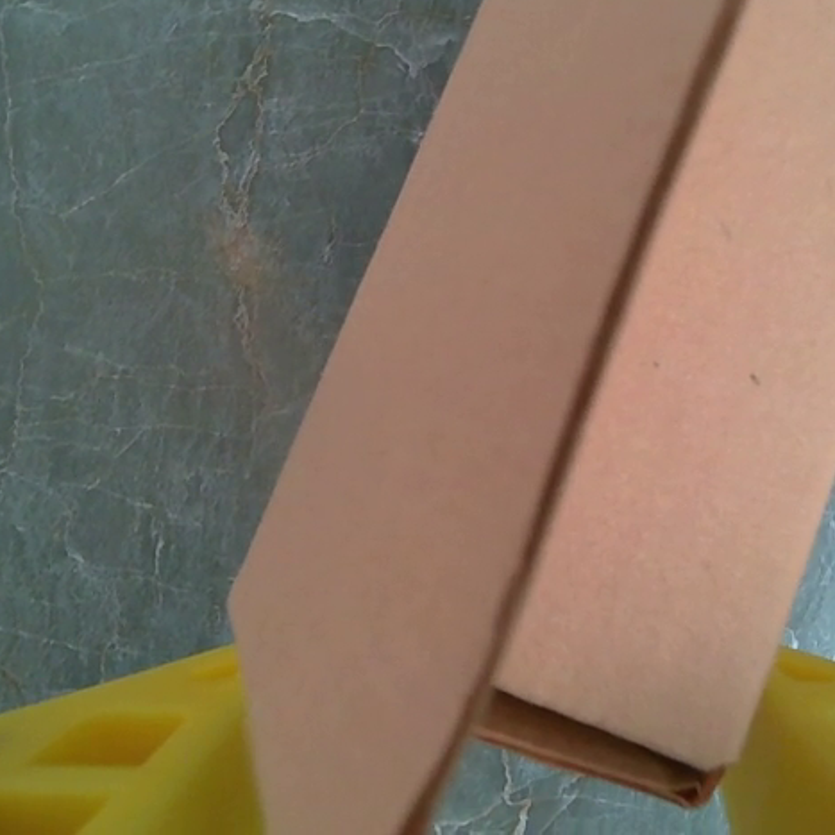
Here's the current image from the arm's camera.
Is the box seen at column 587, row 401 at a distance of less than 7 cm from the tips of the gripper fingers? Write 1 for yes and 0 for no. 1
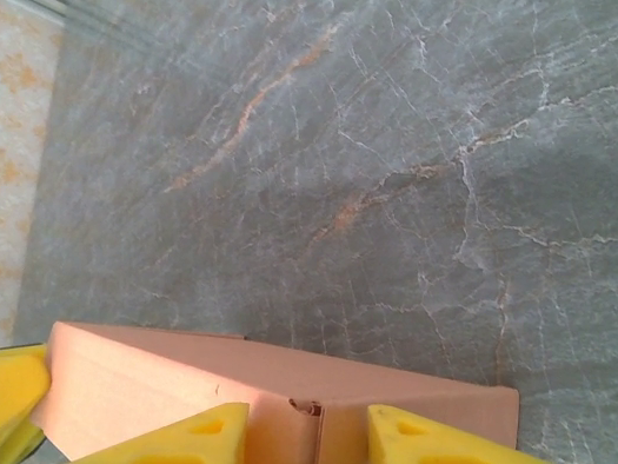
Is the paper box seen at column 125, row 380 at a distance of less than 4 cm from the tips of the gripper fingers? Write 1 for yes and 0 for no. 0
